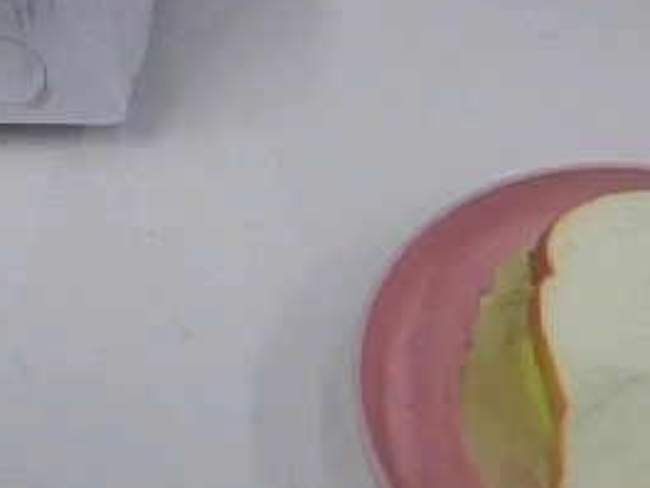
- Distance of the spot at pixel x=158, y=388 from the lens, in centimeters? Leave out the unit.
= 45.4
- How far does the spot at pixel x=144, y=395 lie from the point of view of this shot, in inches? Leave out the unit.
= 17.8
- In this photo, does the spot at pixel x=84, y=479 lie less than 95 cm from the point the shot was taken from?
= yes
